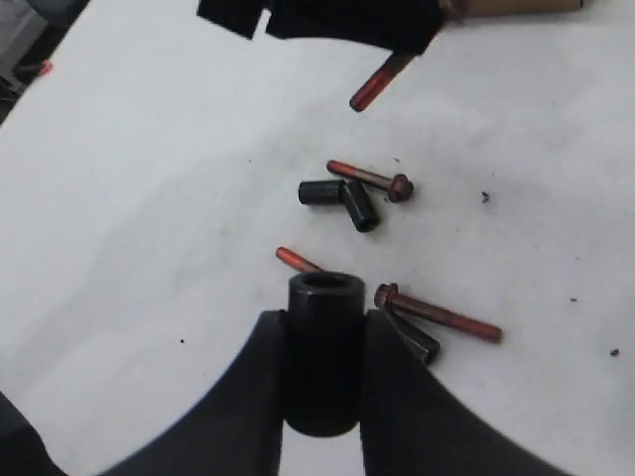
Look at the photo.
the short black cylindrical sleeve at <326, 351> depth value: 4.1 inches
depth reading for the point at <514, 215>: 11.9 inches
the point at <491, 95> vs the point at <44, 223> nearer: the point at <491, 95>
